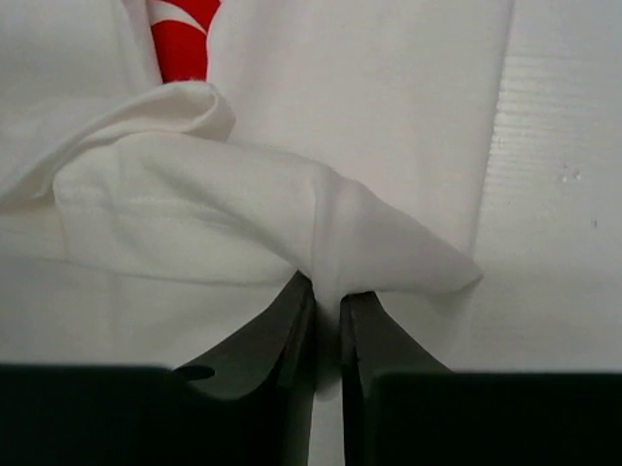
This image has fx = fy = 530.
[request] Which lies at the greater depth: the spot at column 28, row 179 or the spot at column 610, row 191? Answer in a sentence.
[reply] Of the spot at column 28, row 179 and the spot at column 610, row 191, the more remote from the camera is the spot at column 610, row 191.
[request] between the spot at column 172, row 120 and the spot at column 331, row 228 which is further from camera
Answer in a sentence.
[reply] Between the spot at column 331, row 228 and the spot at column 172, row 120, the one that lies farther from the camera is the spot at column 172, row 120.
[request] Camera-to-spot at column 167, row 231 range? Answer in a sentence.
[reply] The depth of the spot at column 167, row 231 is 16.3 cm.
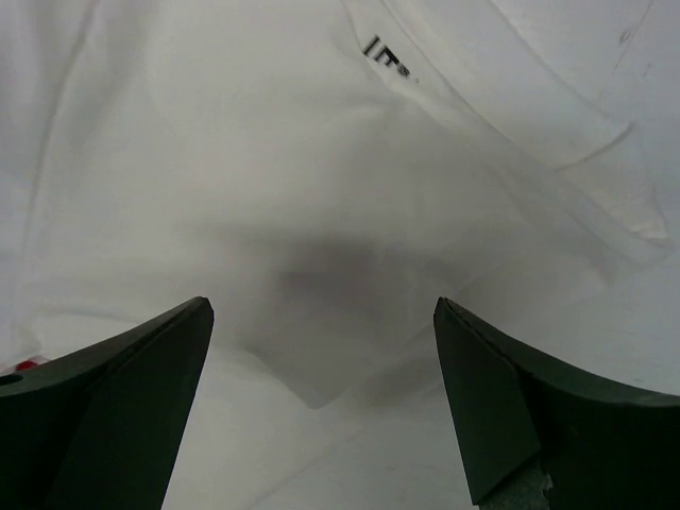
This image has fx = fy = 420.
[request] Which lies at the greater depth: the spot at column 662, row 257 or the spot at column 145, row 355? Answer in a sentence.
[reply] Of the spot at column 662, row 257 and the spot at column 145, row 355, the more remote from the camera is the spot at column 662, row 257.
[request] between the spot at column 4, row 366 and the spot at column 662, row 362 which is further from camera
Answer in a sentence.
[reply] Between the spot at column 662, row 362 and the spot at column 4, row 366, the one that lies farther from the camera is the spot at column 4, row 366.
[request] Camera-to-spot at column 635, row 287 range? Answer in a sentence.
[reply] The depth of the spot at column 635, row 287 is 18.6 cm.
